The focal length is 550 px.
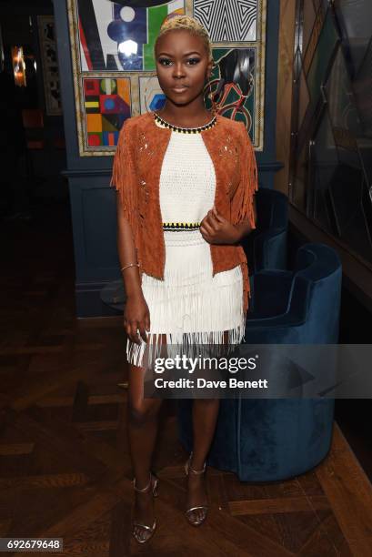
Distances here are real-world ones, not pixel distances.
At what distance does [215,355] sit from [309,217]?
7.18 feet

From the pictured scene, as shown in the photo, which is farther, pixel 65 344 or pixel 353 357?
pixel 65 344

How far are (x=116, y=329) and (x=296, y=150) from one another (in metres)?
1.93

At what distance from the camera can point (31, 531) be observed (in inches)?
73.5

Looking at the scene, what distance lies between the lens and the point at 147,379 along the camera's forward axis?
1.67m

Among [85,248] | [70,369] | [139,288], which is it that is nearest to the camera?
[139,288]

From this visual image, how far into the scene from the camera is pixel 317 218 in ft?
11.5

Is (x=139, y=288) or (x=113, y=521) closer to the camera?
(x=139, y=288)

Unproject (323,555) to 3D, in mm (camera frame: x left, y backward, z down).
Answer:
(-436, -1753, 878)

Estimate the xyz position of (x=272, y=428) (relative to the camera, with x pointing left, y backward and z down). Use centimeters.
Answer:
(-31, -197, 53)

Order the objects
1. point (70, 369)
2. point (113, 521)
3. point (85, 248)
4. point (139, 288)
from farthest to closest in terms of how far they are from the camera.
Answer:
point (85, 248) → point (70, 369) → point (113, 521) → point (139, 288)

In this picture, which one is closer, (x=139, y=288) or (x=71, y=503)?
(x=139, y=288)

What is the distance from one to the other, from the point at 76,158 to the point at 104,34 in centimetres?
76

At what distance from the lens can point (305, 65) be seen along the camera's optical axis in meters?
3.91

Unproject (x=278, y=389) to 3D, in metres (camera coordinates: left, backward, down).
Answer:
(-0.32, -1.93, 0.39)

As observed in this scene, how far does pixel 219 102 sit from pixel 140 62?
0.54 m

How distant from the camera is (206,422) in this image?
5.99 feet

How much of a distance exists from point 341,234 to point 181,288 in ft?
5.38

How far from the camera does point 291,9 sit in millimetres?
4148

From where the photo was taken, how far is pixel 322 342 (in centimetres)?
195

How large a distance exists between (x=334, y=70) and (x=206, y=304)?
6.92ft

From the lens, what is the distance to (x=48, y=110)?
8.17m

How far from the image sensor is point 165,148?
1.51 m
